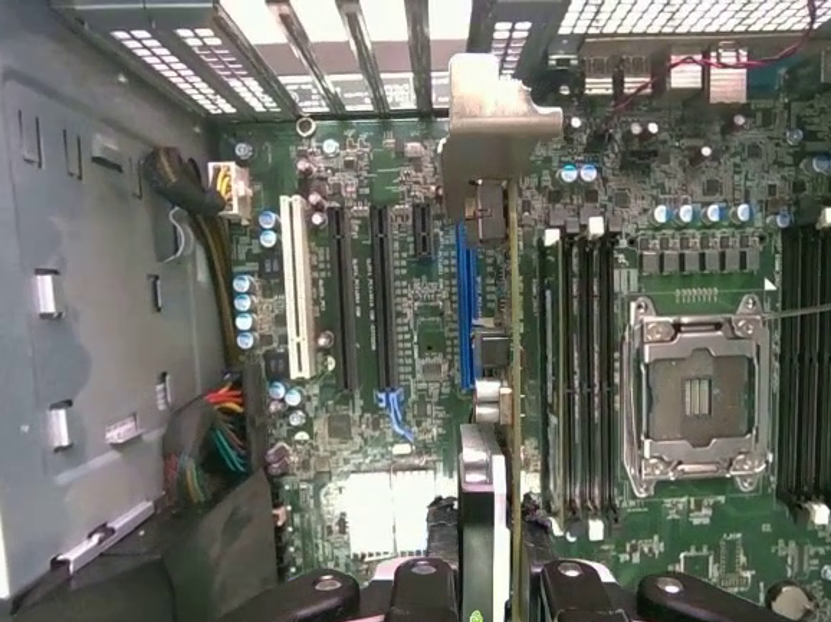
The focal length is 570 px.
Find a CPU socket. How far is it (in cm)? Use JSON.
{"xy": [695, 410], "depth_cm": 28.8}
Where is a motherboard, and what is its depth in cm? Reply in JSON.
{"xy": [692, 229], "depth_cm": 28.1}
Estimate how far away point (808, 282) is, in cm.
28.0
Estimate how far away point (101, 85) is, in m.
0.187
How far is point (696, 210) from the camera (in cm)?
28.0
